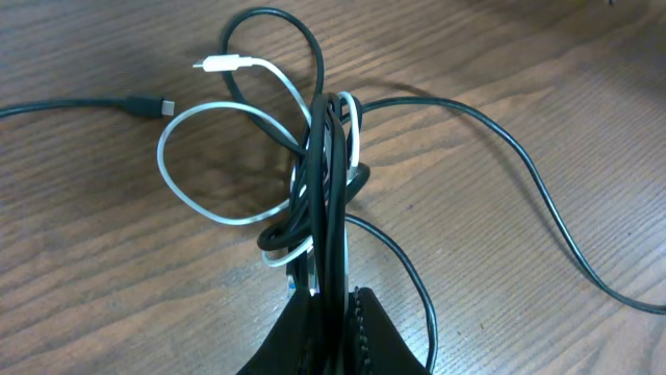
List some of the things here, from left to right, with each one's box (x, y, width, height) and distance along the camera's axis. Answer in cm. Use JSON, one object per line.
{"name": "black cable", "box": [0, 96, 174, 23], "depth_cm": 19.8}
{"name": "white cable", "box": [194, 54, 117, 72], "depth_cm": 21.1}
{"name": "black cable", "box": [322, 107, 27, 255], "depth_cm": 7.9}
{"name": "black cable", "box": [345, 214, 93, 159], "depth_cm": 22.1}

